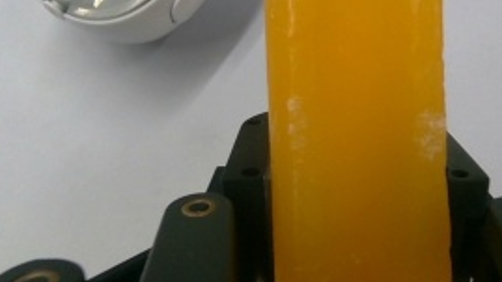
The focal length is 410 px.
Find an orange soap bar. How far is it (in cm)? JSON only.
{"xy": [353, 17], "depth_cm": 7.6}
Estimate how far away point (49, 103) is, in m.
0.216
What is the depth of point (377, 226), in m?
0.076
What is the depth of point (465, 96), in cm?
22.2
